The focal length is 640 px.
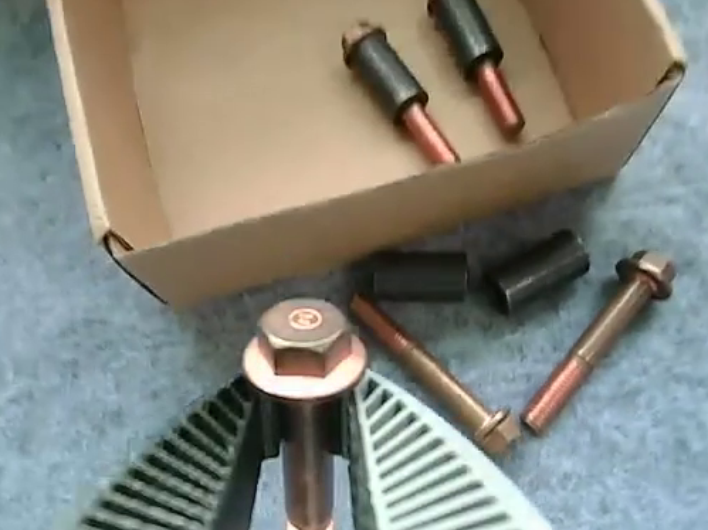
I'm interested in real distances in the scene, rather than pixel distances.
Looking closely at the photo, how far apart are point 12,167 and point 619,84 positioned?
0.227m

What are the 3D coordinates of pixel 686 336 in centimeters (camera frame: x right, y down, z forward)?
(11.6, 2.5, 23.3)

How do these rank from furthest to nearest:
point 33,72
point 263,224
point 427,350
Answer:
point 33,72, point 427,350, point 263,224

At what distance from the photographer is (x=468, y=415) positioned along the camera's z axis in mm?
213

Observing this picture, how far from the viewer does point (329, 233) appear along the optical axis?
206 millimetres

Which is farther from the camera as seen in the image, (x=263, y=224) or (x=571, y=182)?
(x=571, y=182)

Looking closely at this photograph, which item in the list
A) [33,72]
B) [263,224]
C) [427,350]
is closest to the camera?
[263,224]

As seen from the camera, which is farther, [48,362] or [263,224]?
[48,362]

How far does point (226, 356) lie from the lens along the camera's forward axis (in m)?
0.231

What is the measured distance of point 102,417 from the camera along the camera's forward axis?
224 mm

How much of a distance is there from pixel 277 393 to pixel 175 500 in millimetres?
26

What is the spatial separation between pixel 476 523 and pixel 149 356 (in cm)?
17.3

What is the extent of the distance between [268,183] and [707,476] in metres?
0.182

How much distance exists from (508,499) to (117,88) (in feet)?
0.662

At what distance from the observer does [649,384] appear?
0.228m

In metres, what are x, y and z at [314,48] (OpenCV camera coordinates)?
(-0.016, -0.089, 0.265)

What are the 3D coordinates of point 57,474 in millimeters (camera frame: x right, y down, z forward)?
(-103, 73, 218)

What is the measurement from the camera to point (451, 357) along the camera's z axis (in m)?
0.229

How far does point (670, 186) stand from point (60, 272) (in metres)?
0.233

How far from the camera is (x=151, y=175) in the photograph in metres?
0.240

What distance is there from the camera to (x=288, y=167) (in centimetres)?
24.9

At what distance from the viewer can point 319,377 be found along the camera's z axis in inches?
4.28
